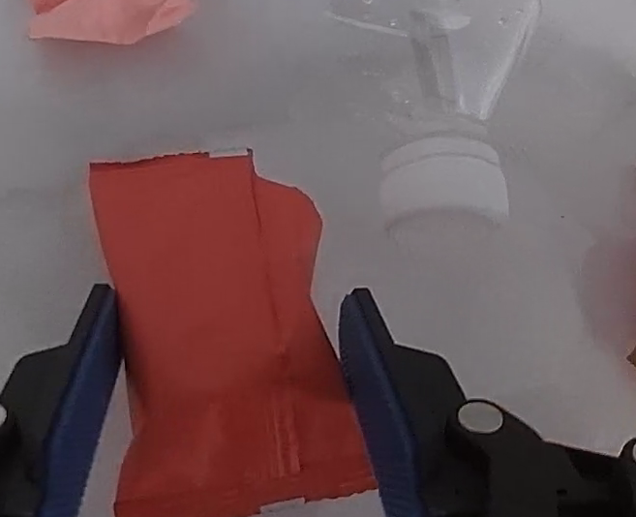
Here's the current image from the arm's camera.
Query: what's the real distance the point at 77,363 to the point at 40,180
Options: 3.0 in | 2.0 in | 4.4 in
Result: 3.0 in
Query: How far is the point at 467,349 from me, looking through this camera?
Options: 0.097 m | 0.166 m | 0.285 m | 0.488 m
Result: 0.166 m
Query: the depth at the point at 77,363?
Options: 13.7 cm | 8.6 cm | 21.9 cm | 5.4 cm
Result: 8.6 cm
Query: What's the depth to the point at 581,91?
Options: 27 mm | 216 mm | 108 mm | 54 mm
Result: 216 mm
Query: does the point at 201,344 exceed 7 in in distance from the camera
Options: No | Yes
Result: No
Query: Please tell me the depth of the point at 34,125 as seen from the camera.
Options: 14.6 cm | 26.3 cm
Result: 14.6 cm
